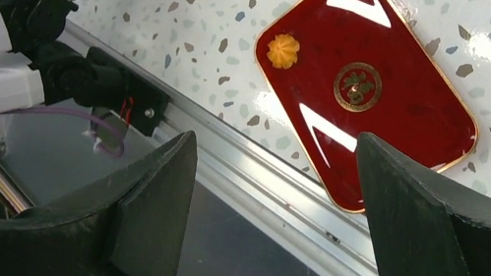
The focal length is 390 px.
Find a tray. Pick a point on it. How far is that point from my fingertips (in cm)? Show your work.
Where the fingertips would meet: pixel (275, 142), depth ≈ 14.9 cm
Tray: pixel (399, 119), depth ≈ 40.6 cm
Ahead = object depth - fingertip depth = 40.6 - 14.9 = 25.7 cm
Right of the fingertips ≈ 12.8 cm
Down from the fingertips ≈ 0.7 cm
Total distance = sqrt(ahead^2 + right^2 + down^2) = sqrt(25.7^2 + 12.8^2 + 0.7^2) = 28.7 cm
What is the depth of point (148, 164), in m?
0.108
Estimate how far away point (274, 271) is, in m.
0.460
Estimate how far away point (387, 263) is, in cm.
10.9
